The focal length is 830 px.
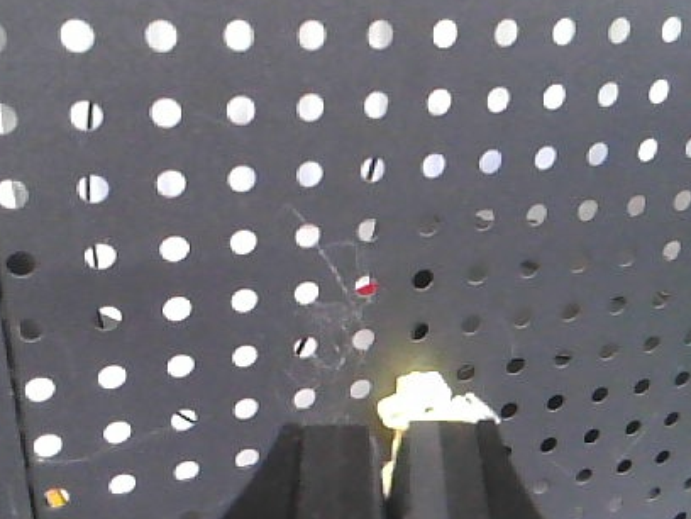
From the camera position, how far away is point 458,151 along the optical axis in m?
0.203

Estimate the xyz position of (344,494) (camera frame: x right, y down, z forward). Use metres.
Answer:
(0.000, 0.026, 0.091)

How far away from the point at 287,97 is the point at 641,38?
0.299ft

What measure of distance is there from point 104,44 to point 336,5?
0.048 metres

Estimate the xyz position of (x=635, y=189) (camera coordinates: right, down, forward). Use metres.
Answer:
(0.080, -0.019, 0.225)

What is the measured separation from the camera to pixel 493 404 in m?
0.240

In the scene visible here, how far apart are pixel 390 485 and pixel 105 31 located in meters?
0.114

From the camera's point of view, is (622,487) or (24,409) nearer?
(24,409)

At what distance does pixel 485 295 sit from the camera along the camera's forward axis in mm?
224

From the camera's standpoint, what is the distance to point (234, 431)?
8.55 inches

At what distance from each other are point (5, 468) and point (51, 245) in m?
0.058

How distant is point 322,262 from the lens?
20.4 cm

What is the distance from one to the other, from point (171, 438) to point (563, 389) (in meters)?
0.114

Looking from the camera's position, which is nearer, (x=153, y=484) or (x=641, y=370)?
(x=153, y=484)

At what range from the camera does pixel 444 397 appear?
226mm

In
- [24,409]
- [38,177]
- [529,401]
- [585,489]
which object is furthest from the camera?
[585,489]

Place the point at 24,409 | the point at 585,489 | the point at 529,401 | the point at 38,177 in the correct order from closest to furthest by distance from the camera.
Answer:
the point at 38,177
the point at 24,409
the point at 529,401
the point at 585,489

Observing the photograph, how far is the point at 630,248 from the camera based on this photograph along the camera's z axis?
0.765ft

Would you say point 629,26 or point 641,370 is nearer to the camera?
point 629,26

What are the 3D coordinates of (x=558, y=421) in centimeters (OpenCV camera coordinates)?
(6.5, 5.0, 25.3)

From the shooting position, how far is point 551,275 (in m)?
0.228

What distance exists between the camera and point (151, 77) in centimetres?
17.5

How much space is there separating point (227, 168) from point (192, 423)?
6.7 cm
